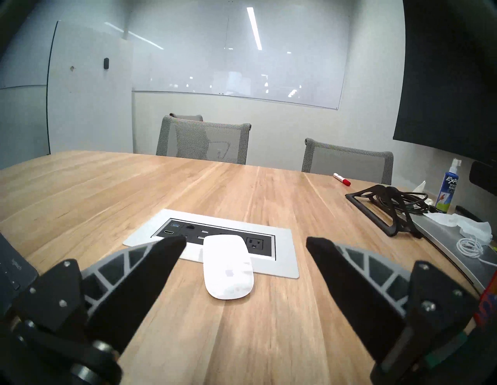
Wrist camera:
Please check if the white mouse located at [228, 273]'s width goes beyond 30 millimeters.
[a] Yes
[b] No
[a]
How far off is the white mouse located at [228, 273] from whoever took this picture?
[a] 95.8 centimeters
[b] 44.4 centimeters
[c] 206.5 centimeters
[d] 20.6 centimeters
[d]
